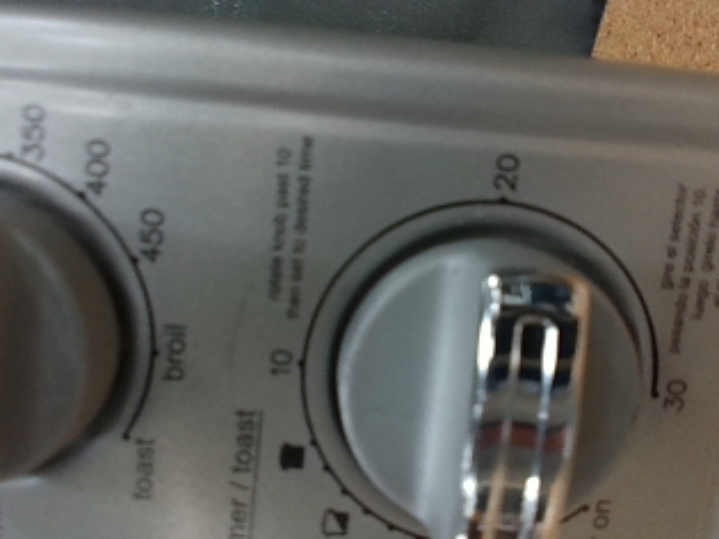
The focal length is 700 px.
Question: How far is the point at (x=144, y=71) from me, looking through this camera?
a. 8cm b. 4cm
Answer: a

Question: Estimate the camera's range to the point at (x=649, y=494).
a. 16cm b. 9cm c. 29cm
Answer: b

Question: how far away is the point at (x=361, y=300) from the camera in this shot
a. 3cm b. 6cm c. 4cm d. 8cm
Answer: d

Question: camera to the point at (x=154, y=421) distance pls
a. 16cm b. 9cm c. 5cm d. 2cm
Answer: b

